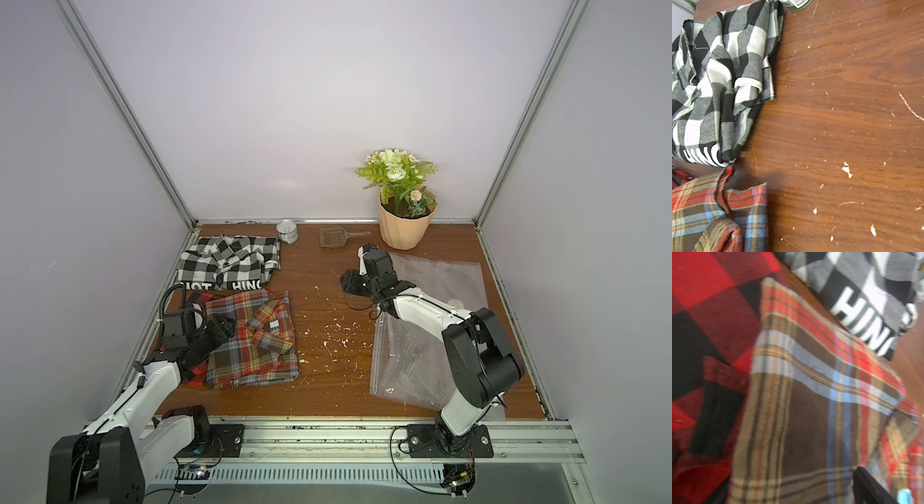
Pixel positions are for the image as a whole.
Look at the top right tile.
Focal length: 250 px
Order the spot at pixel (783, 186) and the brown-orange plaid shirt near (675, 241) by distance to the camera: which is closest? the spot at pixel (783, 186)
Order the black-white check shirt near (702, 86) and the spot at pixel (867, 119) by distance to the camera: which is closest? the spot at pixel (867, 119)
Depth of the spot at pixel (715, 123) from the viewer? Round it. 38 centimeters
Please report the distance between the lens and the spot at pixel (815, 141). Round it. 30 centimeters
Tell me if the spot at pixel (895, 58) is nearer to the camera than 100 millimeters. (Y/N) N
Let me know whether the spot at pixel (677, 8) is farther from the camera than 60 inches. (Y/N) N
